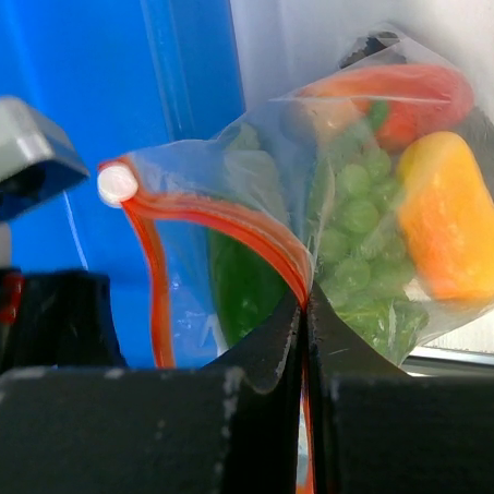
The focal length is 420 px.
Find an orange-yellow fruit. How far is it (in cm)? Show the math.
Location: (453, 218)
Endpoints: (417, 139), (481, 304)
Size in pixels = √((481 - 417)² + (304 - 139)²) = 177 px
Physical size ≈ 10.7 cm
Distance from the camera = focal length · physical size / size in pixels = 420 · 10.7 / 177 = 25.4 cm
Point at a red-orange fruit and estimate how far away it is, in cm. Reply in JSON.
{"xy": [414, 97], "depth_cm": 25.4}
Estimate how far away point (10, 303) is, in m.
0.164
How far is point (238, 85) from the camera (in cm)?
36.1
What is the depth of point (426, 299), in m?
0.257
